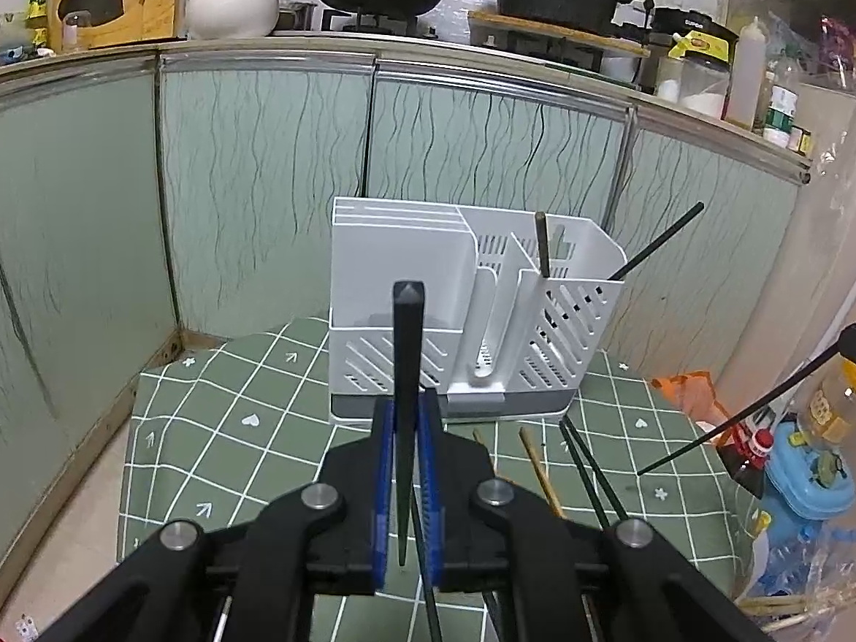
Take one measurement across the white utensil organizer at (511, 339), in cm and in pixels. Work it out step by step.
True size ≈ 18.7 cm
Opposite edges: (473, 418), (480, 207)
Size in the image = √((480 − 473)² + (418 − 207)²) = 211 px
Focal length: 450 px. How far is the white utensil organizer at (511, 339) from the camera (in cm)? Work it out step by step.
Distance = focal length × true size / size in the image = 450 × 18.7 / 211 = 39.9 cm
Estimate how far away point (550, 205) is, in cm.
76.1
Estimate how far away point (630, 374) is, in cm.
50.3
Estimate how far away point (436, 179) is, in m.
0.772
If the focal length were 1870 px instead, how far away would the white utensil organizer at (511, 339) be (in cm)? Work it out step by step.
Distance = focal length × true size / size in the image = 1870 × 18.7 / 211 = 165.7 cm
